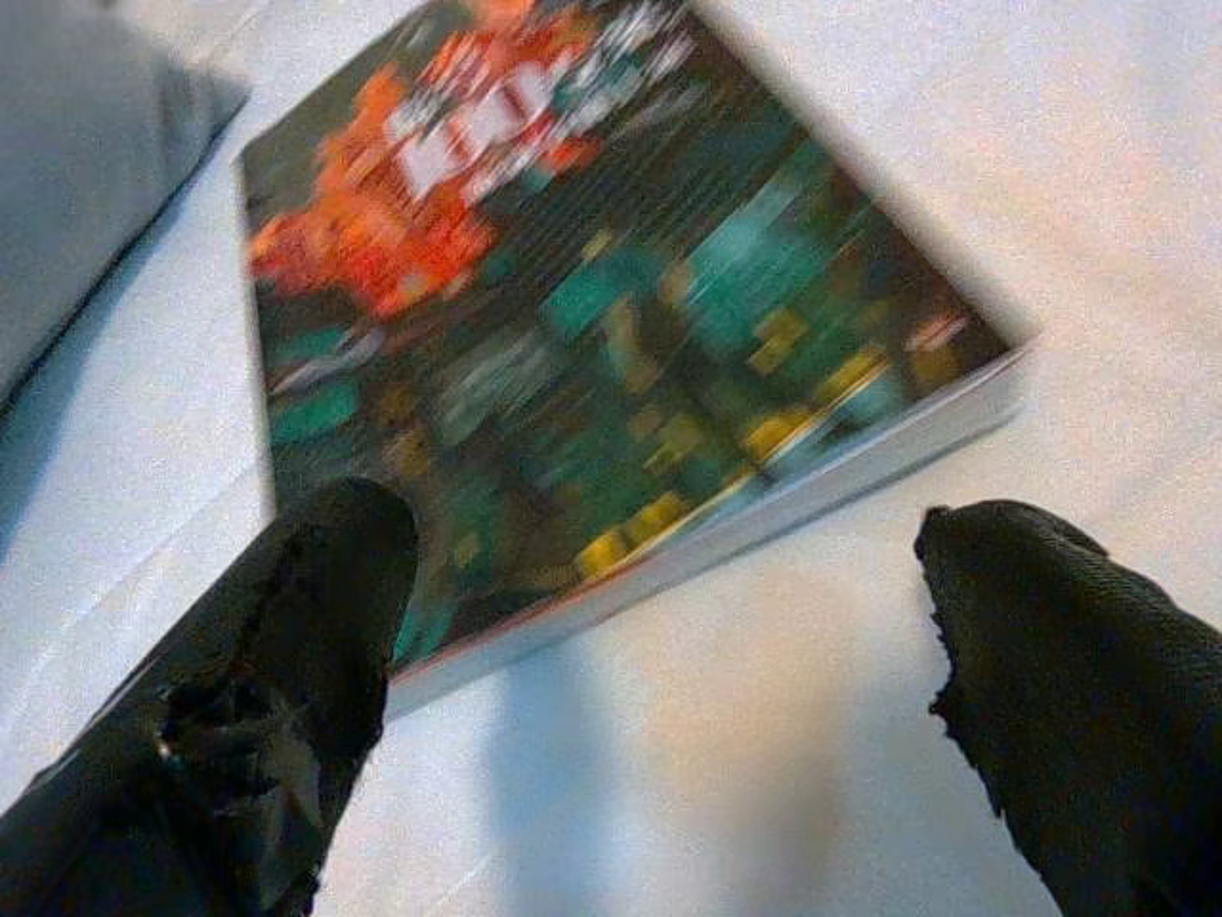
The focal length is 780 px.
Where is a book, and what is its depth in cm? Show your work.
Position in the image: (571, 325)
Endpoints: (265, 429), (840, 154)
Apparent size = √((840 - 265)² + (429 - 154)²) = 637 px
True size ≈ 14.4 cm
Distance from the camera = focal length · true size / apparent size = 780 · 14.4 / 637 = 17.6 cm
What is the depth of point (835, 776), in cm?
12.0
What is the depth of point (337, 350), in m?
0.188
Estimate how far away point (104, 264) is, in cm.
25.5
